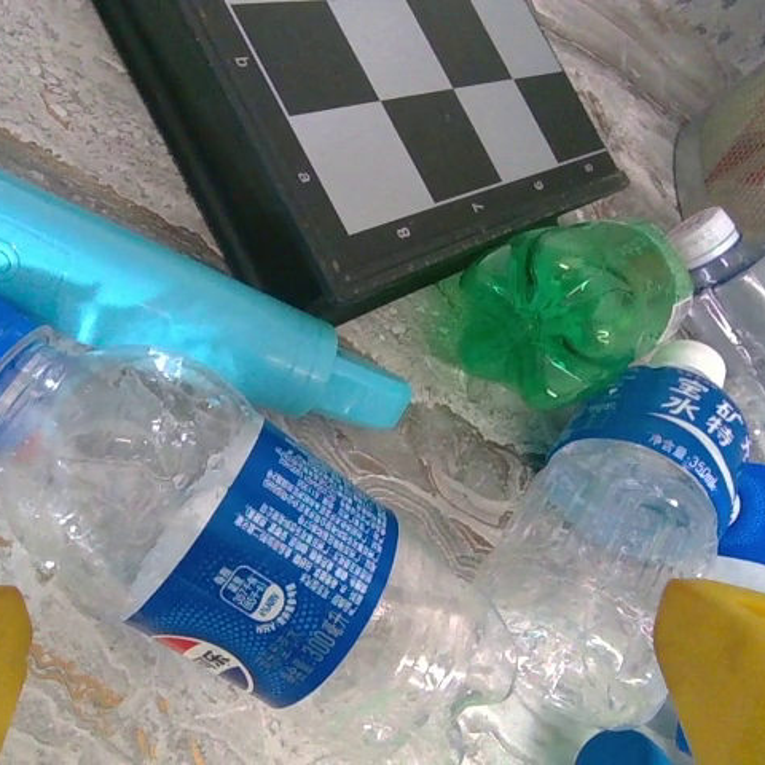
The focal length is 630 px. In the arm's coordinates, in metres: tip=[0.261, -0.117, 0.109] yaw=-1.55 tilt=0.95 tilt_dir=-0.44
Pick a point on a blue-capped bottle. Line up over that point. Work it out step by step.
Blue-capped bottle: at (179, 517)
Where the gripper would land: (228, 619)
Error right in the picture ≈ -0.013 m
Error up in the picture ≈ 0.019 m
Picture right, in the arm's axes = (cos(yaw), sin(yaw)) = (cos(-1.55), sin(-1.55)) = (0.021, -1.000)
Picture up, in the arm's axes = (-sin(yaw), cos(yaw)) = (1.000, 0.021)
Move = error right × picture right + error up × picture up = -0.013 × (0.021, -1.000) + 0.019 × (1.000, 0.021) = (0.019, 0.013) m
New position = tip + move = (0.261, -0.117) + (0.019, 0.013) = (0.280, -0.104) m
Length of the move = √(0.019² + 0.013²) = 0.023 m
Lined up before moving (within 0.02 m)? 0.023 ≥ 0.02, so no
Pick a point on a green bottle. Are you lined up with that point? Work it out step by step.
Green bottle: at (568, 303)
Where the gripper would land: (228, 619)
Error right in the picture ≈ 0.101 m
Error up in the picture ≈ 0.092 m
Picture right, in the arm's axes = (cos(yaw), sin(yaw)) = (cos(-1.55), sin(-1.55)) = (0.021, -1.000)
Picture up, in the arm's axes = (-sin(yaw), cos(yaw)) = (1.000, 0.021)
Move = error right × picture right + error up × picture up = 0.101 × (0.021, -1.000) + 0.092 × (1.000, 0.021) = (0.094, -0.099) m
New position = tip + move = (0.261, -0.117) + (0.094, -0.099) = (0.355, -0.216) m
Length of the move = √(0.094² + (-0.099)²) = 0.137 m
Lined up (within 0.02 m)? 0.137 ≥ 0.02, so no
